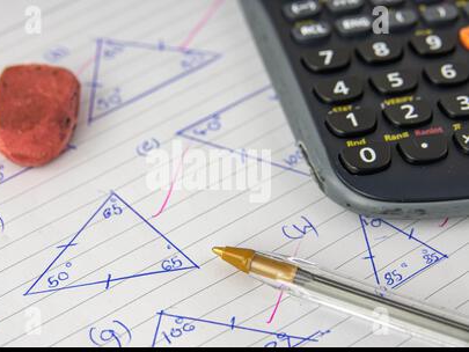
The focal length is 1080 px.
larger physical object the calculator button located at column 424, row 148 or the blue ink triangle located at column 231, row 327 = the blue ink triangle
